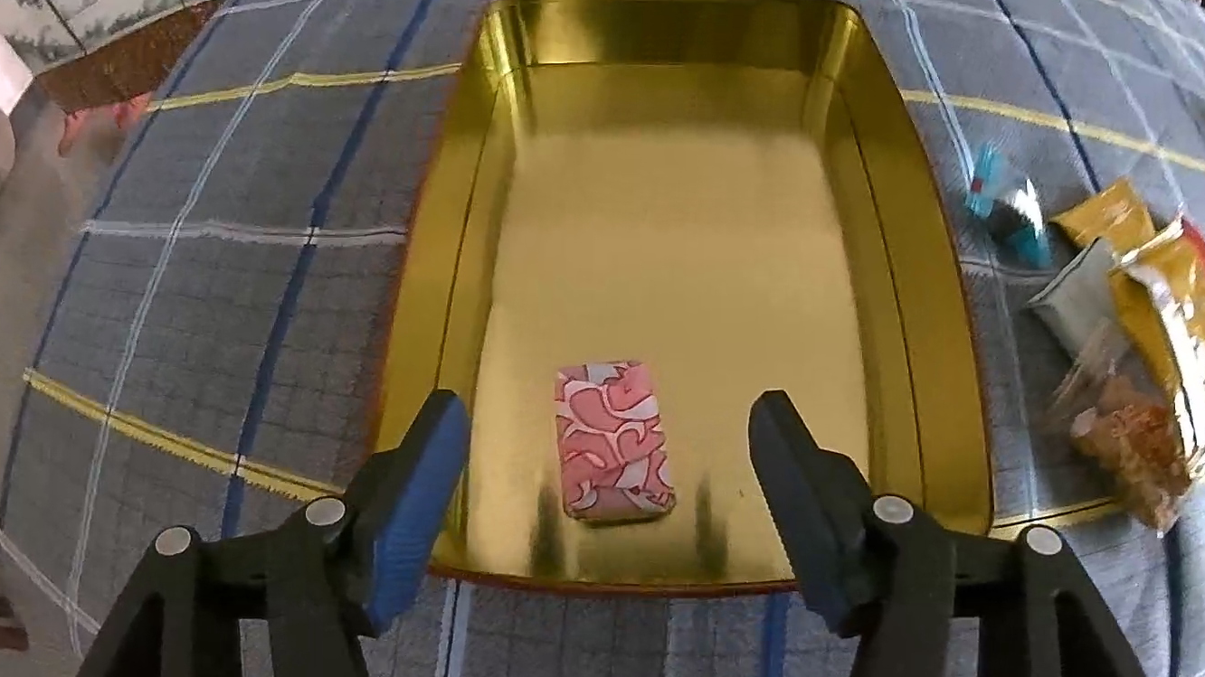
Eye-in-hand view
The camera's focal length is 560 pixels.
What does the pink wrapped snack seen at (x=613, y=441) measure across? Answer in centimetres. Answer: ~3.2 centimetres
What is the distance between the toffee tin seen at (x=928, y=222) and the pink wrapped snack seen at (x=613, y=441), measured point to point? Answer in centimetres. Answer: ~12.9 centimetres
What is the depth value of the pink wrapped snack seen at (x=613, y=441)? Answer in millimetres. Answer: ~156 millimetres
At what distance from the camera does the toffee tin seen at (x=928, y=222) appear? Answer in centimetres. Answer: ~17.1 centimetres
